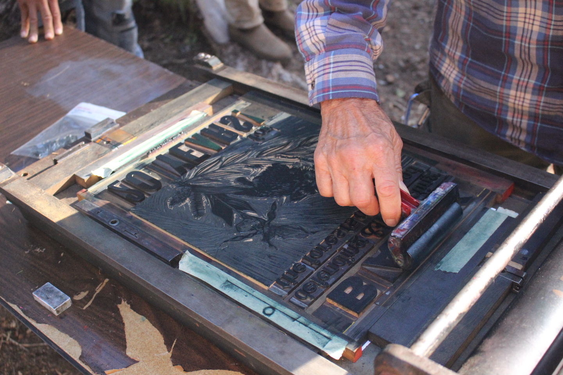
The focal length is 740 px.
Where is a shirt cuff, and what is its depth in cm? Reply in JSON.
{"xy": [340, 76], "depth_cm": 99.8}
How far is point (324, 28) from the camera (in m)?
1.022
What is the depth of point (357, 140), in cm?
92.1
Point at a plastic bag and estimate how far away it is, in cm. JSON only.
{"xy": [66, 130], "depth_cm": 119.9}
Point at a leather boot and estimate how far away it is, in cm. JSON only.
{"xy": [262, 43], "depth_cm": 217.3}
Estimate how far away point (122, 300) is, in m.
0.928
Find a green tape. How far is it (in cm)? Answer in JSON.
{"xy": [264, 306], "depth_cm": 83.0}
